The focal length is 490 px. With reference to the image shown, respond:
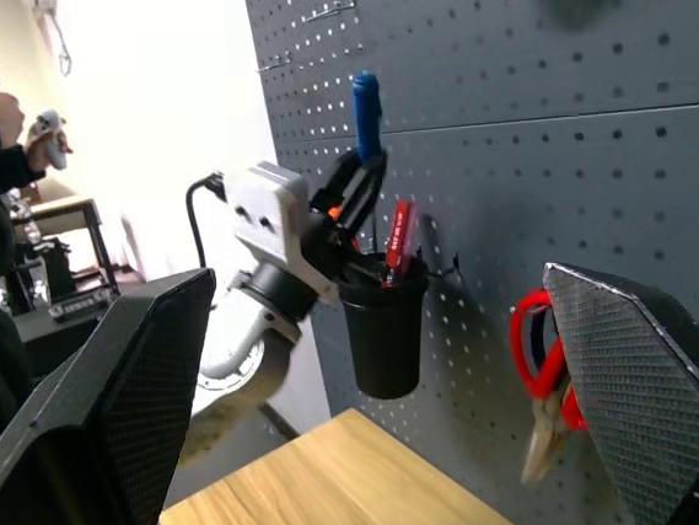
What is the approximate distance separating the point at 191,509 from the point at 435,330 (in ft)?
1.24

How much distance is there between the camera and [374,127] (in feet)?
1.08

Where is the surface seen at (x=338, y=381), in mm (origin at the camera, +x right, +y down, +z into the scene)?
(-18, 183, 752)

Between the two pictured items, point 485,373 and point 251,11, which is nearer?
point 485,373

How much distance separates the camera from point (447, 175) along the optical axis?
1.349ft

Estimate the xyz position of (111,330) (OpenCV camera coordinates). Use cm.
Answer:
(-3.5, 1.0, 7.1)

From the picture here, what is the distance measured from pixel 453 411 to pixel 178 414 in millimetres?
502

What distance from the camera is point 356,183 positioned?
1.155 feet

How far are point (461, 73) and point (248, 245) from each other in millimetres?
204

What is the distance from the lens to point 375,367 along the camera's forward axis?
1.417ft

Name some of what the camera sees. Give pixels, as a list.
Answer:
- black cup [386,332]

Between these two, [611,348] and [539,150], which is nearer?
[611,348]

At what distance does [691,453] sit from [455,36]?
35.0 cm

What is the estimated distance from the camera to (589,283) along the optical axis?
0.09 metres

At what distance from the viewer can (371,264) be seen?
0.39 meters

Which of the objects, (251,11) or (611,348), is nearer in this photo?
(611,348)

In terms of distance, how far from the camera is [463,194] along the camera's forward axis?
405 millimetres

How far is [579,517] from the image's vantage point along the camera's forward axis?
1.396 feet
